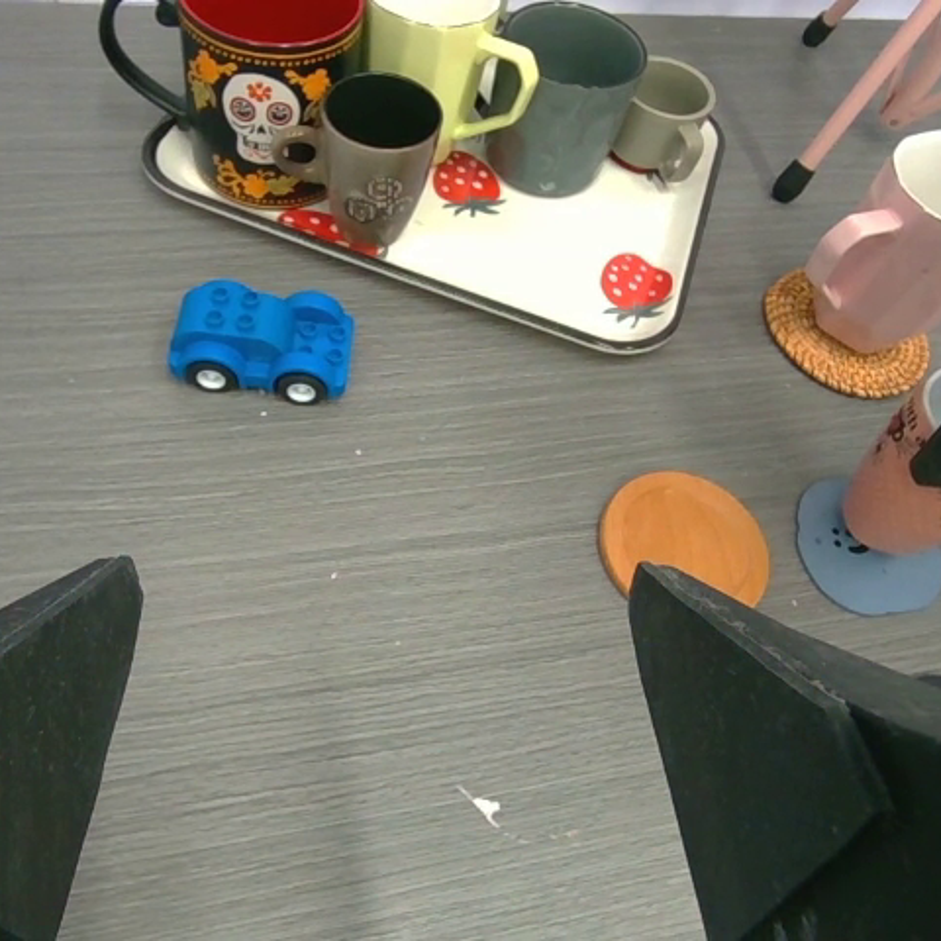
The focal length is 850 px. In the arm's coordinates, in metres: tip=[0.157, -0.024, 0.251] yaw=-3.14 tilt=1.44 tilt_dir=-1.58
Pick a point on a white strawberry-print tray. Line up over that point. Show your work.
White strawberry-print tray: at (573, 265)
Spot straight below the gripper: (320, 828)
Gap right in the picture ~ 0.145 m
Gap up in the picture ~ 0.339 m
Picture right, in the arm's axes = (cos(yaw), sin(yaw)) = (cos(-3.14), sin(-3.14)) = (-1.000, -0.002)
Picture up, in the arm's axes = (-sin(yaw), cos(yaw)) = (0.002, -1.000)
Move = gap right * picture right + gap up * picture up = 0.145 * (-1.000, -0.002) + 0.339 * (0.002, -1.000) = (-0.144, -0.339) m
Goal = tip + move = (0.157, -0.024) + (-0.144, -0.339) = (0.013, -0.363) m
Distance to move = sqrt((-0.144)**2 + (-0.339)**2) = 0.368 m
Lined up before moving (within 0.02 m)? 0.368 >= 0.02, so no
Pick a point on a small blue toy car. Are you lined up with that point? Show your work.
Small blue toy car: at (255, 342)
Spot straight below the gripper: (320, 828)
Gap right in the picture ~ -0.047 m
Gap up in the picture ~ 0.229 m
Picture right, in the arm's axes = (cos(yaw), sin(yaw)) = (cos(-3.14), sin(-3.14)) = (-1.000, -0.002)
Picture up, in the arm's axes = (-sin(yaw), cos(yaw)) = (0.002, -1.000)
Move = gap right * picture right + gap up * picture up = -0.047 * (-1.000, -0.002) + 0.229 * (0.002, -1.000) = (0.047, -0.229) m
Goal = tip + move = (0.157, -0.024) + (0.047, -0.229) = (0.204, -0.253) m
Distance to move = sqrt(0.047**2 + (-0.229)**2) = 0.234 m
Lined up (within 0.02 m)? 0.234 >= 0.02, so no
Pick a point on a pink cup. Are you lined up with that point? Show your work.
Pink cup: at (902, 518)
Spot straight below the gripper: (320, 828)
Gap right in the picture ~ 0.276 m
Gap up in the picture ~ 0.139 m
Picture right, in the arm's axes = (cos(yaw), sin(yaw)) = (cos(-3.14), sin(-3.14)) = (-1.000, -0.002)
Picture up, in the arm's axes = (-sin(yaw), cos(yaw)) = (0.002, -1.000)
Move = gap right * picture right + gap up * picture up = 0.276 * (-1.000, -0.002) + 0.139 * (0.002, -1.000) = (-0.276, -0.140) m
Goal = tip + move = (0.157, -0.024) + (-0.276, -0.140) = (-0.119, -0.164) m
Distance to move = sqrt((-0.276)**2 + (-0.140)**2) = 0.309 m
Lined up (within 0.02 m)? 0.309 >= 0.02, so no
